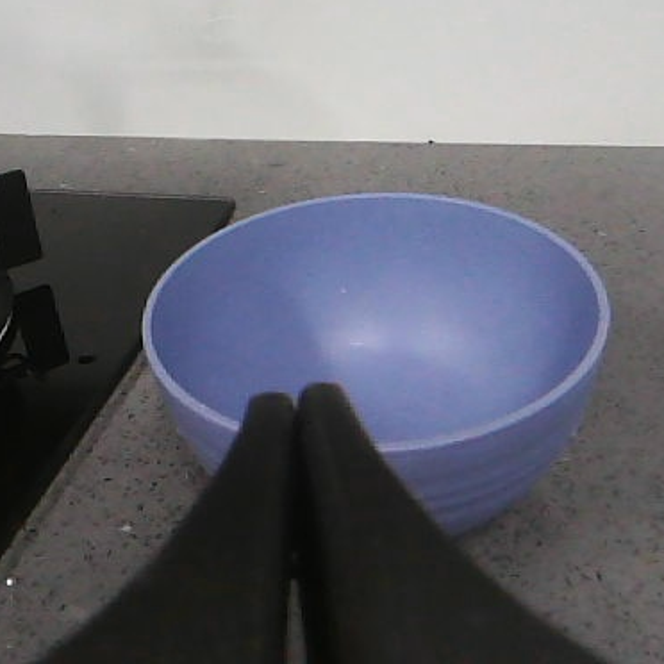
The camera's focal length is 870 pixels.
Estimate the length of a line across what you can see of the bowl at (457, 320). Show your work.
True size ≈ 14.3 cm
Edges: (154, 288), (586, 399)
Apparent size = √((586 − 154)² + (399 − 288)²) = 446 px
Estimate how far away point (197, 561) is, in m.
0.07
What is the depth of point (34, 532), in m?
0.30
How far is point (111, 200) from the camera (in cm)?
52.2
